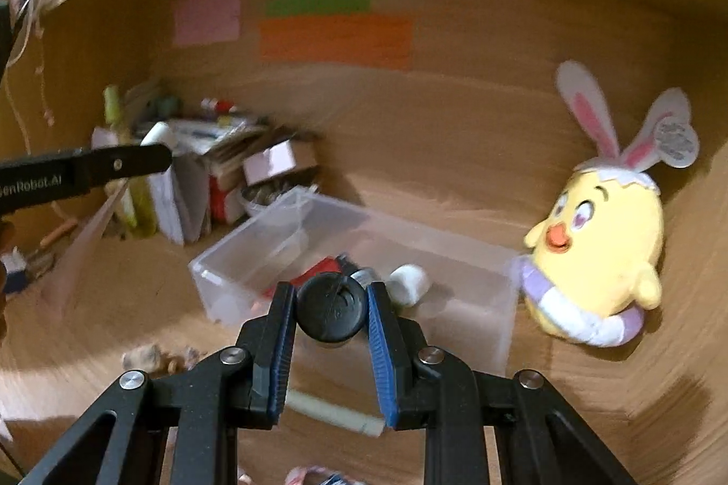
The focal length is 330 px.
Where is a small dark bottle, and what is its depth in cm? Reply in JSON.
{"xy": [331, 305], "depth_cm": 11.0}
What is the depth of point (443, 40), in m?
0.316
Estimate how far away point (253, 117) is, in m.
0.450
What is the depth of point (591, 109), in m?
0.243
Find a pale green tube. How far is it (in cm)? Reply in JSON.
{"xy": [333, 410], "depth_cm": 23.0}
